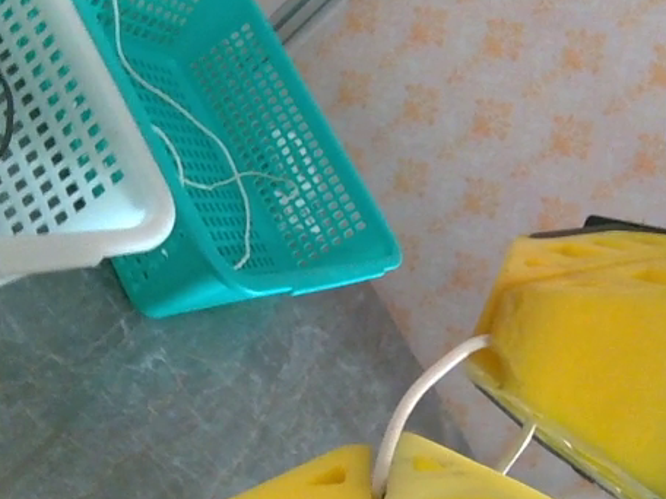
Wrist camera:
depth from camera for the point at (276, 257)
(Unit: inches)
22 in.
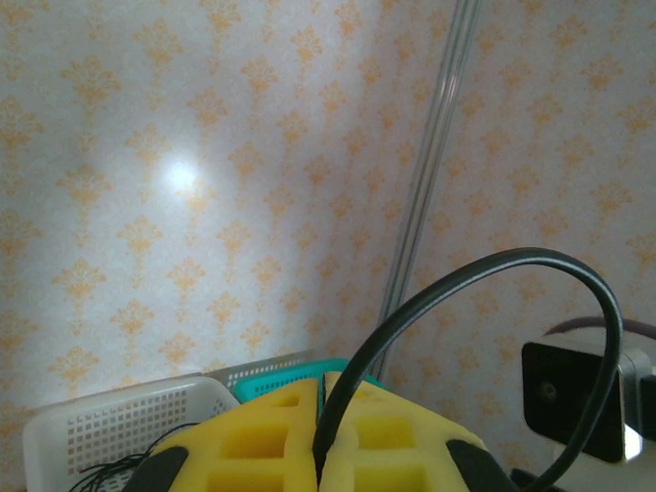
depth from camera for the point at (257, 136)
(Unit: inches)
24 in.
